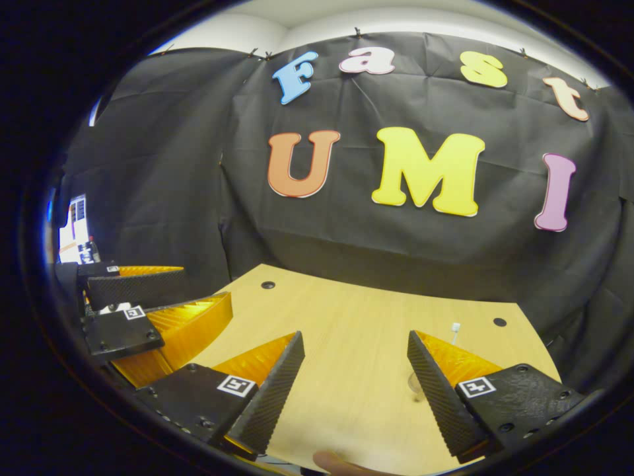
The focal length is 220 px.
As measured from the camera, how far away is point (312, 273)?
86.8cm

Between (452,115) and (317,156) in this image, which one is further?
(317,156)

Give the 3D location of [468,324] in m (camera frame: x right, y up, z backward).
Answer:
(0.447, -0.303, -0.470)

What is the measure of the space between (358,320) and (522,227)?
2.077 feet

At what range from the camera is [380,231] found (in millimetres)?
704

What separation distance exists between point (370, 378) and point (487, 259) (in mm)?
559

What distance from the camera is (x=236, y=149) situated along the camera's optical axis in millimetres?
887

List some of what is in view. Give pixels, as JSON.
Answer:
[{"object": "toothbrush", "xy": [454, 328]}, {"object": "cup", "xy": [416, 382]}]

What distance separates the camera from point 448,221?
23.00 inches

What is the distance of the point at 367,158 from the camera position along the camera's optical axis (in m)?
0.69

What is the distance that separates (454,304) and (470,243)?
0.820 ft

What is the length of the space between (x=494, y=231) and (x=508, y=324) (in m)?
0.36

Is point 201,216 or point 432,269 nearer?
point 432,269

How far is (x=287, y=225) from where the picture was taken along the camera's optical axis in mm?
866

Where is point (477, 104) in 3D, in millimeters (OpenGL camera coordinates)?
(521, 559, -431)

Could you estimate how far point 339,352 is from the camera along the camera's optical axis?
43.9 cm

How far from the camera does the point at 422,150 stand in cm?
58.0

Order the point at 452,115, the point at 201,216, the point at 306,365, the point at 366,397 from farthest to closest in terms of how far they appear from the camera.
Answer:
the point at 201,216 → the point at 452,115 → the point at 306,365 → the point at 366,397
